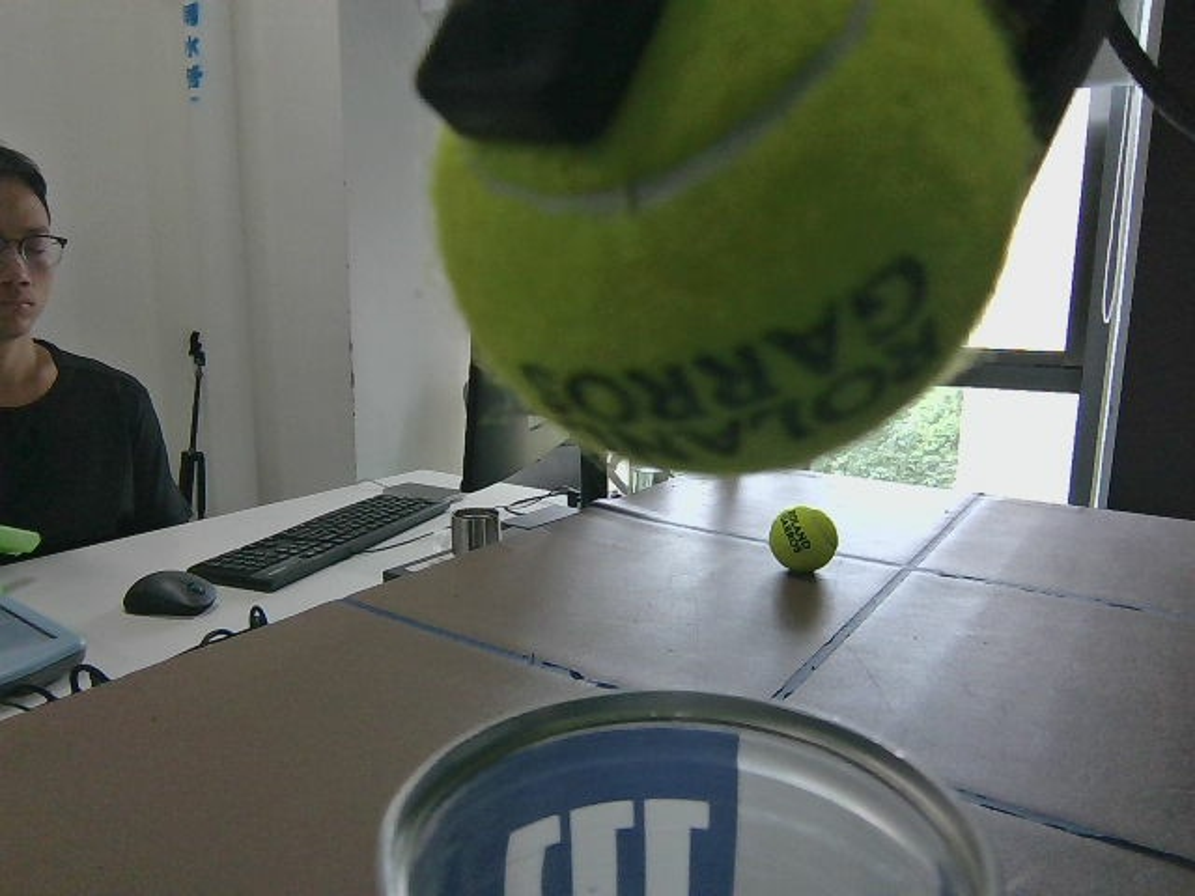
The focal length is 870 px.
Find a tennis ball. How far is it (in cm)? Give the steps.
Location: (803, 536)
Opposite edges: (770, 539), (837, 539)
Size in the image = 837 - 770 = 67 px
True size ~ 6.6 cm
Depth = focal length * true size / size in the image = 870 * 6.6 / 67 = 85.7 cm
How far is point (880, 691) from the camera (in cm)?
61.5
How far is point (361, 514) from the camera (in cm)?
142.8
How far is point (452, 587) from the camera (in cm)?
82.9
